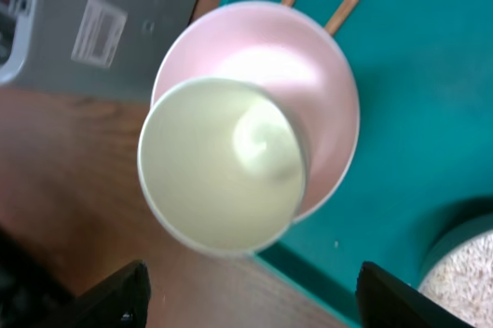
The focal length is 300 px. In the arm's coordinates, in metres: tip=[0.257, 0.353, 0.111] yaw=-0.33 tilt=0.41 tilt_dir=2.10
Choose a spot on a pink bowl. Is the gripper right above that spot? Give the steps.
Pink bowl: pixel (334, 85)
Going straight down, the gripper lands at: (306, 191)
Gap right in the image ≈ 0.018 m
Gap up in the image ≈ 0.065 m
Image right, in the arm's axes = (cos(yaw), sin(yaw)) = (cos(-0.33), sin(-0.33)) = (0.946, -0.324)
Image up, in the arm's axes = (-sin(yaw), cos(yaw)) = (0.324, 0.946)
Move = gap right × image right + gap up × image up = 0.018 × (0.946, -0.324) + 0.065 × (0.324, 0.946) = (0.038, 0.056) m
Goal = tip + move = (0.257, 0.353) + (0.038, 0.056) = (0.295, 0.409) m
Distance to move = √(0.038² + 0.056²) = 0.068 m
Lined up (within 0.02 m)? 0.068 ≥ 0.02, so no
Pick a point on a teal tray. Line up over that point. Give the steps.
Teal tray: pixel (459, 103)
Going straight down, the gripper lands at: (306, 191)
Gap right in the image ≈ 0.083 m
Gap up in the image ≈ 0.058 m
Image right, in the arm's axes = (cos(yaw), sin(yaw)) = (cos(-0.33), sin(-0.33)) = (0.946, -0.324)
Image up, in the arm's axes = (-sin(yaw), cos(yaw)) = (0.324, 0.946)
Move = gap right × image right + gap up × image up = 0.083 × (0.946, -0.324) + 0.058 × (0.324, 0.946) = (0.097, 0.028) m
Goal = tip + move = (0.257, 0.353) + (0.097, 0.028) = (0.354, 0.381) m
Distance to move = √(0.097² + 0.028²) = 0.101 m
Lined up before moving (within 0.02 m)? 0.101 ≥ 0.02, so no
